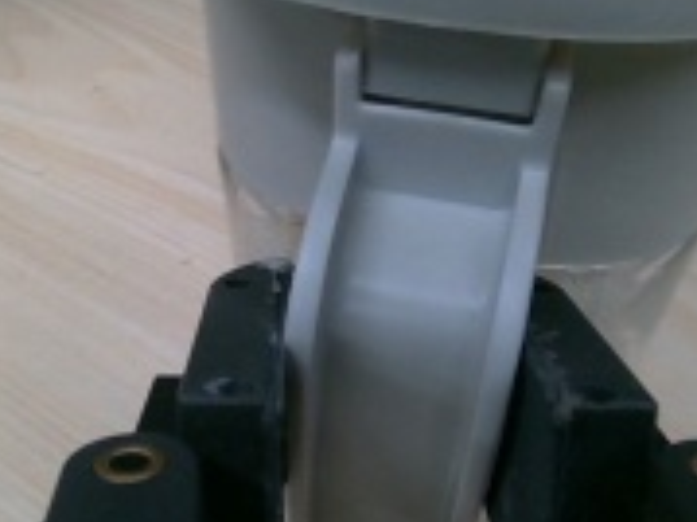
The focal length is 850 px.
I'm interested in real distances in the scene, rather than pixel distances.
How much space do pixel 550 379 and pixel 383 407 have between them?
0.049ft

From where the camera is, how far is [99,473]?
65mm

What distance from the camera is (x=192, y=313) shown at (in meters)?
0.19

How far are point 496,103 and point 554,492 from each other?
3.3 centimetres

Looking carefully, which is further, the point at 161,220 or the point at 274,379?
the point at 161,220

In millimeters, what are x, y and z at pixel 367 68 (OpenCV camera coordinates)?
(2, -17, 74)

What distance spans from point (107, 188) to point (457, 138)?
0.15 m

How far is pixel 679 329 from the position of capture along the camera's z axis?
186 mm

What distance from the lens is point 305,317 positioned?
0.07 m

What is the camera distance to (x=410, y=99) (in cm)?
7.5

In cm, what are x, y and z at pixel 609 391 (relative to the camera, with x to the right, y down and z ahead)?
(2.1, 1.1, 7.1)

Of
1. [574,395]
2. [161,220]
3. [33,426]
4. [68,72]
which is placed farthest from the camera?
[68,72]

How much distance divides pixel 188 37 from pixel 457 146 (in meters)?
0.20

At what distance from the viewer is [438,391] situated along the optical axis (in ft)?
0.25

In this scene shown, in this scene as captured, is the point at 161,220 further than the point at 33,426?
Yes

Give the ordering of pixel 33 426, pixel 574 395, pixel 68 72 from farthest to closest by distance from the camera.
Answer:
1. pixel 68 72
2. pixel 33 426
3. pixel 574 395

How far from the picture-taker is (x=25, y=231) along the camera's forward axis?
0.660 ft

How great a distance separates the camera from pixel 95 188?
211 mm

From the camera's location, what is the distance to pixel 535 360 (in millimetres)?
76

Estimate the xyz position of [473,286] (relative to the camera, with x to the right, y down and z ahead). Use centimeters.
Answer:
(1.1, 0.2, 7.4)

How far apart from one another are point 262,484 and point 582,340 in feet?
0.10

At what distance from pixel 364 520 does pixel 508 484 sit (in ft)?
0.05

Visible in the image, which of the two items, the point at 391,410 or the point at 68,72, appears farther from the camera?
the point at 68,72
